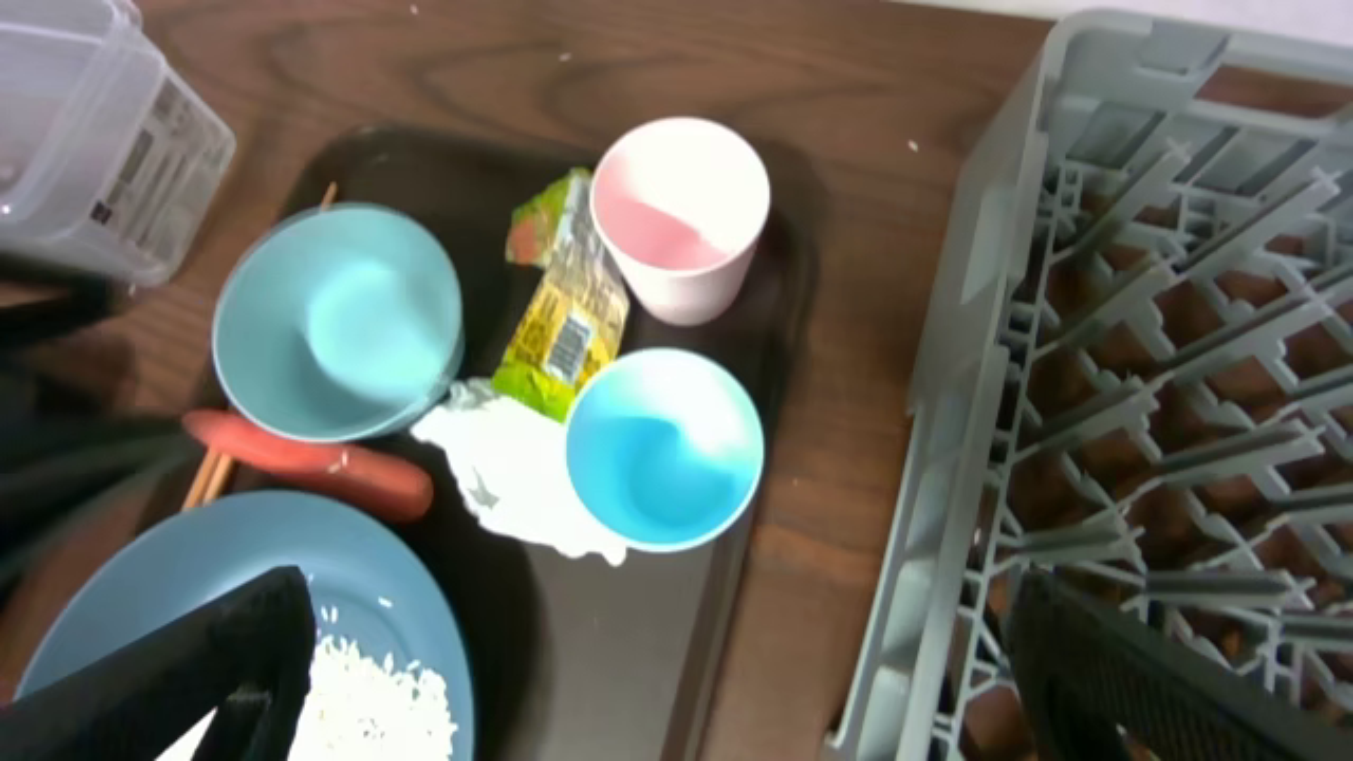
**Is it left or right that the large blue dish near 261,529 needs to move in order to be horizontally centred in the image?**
right

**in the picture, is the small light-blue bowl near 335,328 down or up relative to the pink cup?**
down

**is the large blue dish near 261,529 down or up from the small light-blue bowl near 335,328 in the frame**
down

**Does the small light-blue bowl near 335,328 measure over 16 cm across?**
nope

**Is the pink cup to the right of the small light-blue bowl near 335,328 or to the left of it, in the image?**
right

